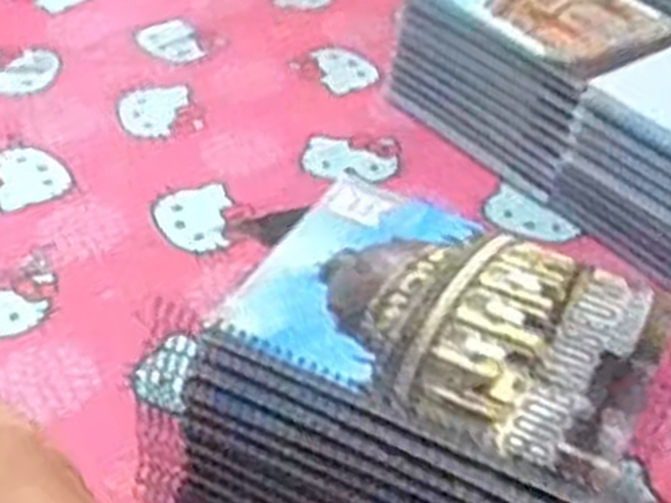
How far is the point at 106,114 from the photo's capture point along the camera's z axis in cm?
91.2

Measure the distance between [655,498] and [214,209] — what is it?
381 millimetres

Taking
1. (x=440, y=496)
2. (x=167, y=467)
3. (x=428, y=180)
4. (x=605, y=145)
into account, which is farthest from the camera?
(x=428, y=180)

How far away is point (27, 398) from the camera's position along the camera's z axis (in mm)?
653

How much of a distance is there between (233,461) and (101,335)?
0.646 feet

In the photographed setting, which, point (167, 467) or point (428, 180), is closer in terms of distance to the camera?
point (167, 467)

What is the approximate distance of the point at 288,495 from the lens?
20.86 inches

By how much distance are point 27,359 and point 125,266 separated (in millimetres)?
109

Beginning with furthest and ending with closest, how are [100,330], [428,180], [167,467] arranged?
[428,180]
[100,330]
[167,467]

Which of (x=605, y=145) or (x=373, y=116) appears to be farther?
(x=373, y=116)

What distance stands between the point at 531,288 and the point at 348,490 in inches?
5.46

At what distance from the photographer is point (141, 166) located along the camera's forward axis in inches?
33.77

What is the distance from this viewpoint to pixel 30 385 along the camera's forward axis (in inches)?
26.03

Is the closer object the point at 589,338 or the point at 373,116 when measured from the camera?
the point at 589,338

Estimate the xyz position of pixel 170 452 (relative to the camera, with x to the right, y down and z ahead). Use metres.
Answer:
(-0.089, 0.108, 0.571)

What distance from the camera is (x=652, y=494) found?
0.637 metres

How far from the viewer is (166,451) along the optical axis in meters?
0.571

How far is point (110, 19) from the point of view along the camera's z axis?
41.50 inches

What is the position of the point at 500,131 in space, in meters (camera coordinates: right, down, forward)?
(0.136, -0.099, 0.868)

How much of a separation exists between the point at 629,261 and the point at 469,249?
301mm

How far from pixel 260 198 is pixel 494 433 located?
1.342 ft

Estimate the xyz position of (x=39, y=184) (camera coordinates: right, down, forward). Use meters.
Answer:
(-0.230, -0.052, 0.821)

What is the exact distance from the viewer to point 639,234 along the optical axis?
0.800m
